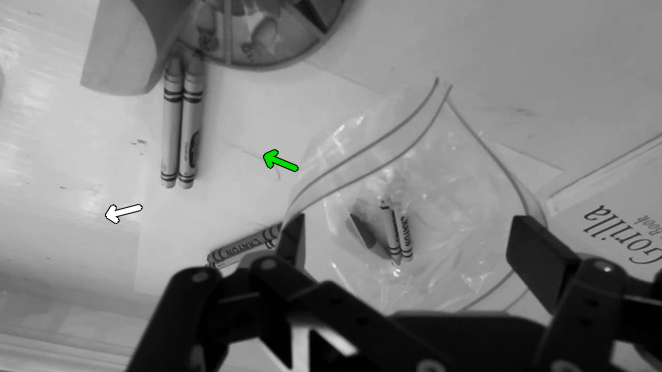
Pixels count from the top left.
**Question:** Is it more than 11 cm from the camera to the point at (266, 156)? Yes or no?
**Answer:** Yes

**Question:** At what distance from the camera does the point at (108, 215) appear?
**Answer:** Roughly 26.6 cm

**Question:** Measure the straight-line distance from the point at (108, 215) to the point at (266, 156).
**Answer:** Roughly 13.5 cm

